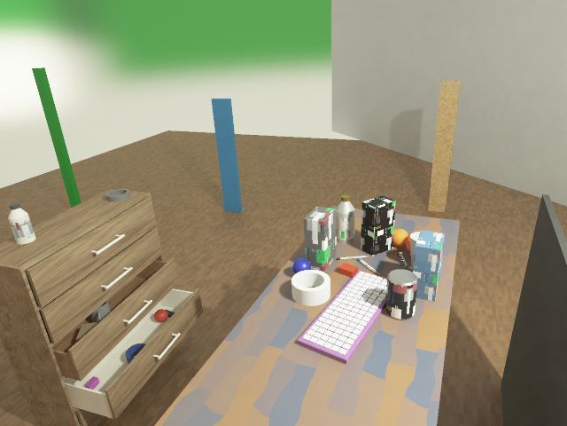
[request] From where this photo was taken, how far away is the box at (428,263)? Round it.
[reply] It's 107 cm away.
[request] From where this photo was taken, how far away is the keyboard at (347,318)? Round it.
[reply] It's 103 cm away.
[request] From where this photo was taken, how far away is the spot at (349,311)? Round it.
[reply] It's 106 cm away.
